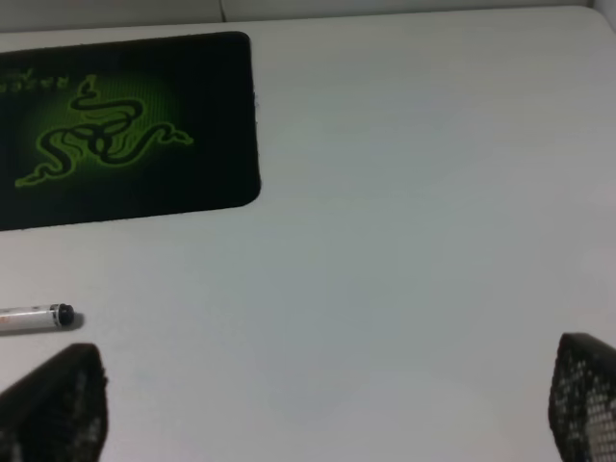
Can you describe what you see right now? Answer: I see a white table with a black mouse pad bearing a green snake design, a white marker-like object with a black end at the left, and dark gripper fingers at the lower corners.
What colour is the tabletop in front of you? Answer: The tabletop is white.
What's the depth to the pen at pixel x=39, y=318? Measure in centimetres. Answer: 42.1
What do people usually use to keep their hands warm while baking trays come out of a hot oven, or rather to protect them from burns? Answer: Oven mitts
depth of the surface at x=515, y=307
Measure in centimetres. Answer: 41.9
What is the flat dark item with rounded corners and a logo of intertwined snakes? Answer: A mouse pad
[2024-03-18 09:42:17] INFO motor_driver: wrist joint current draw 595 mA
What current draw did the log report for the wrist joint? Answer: 595 mA
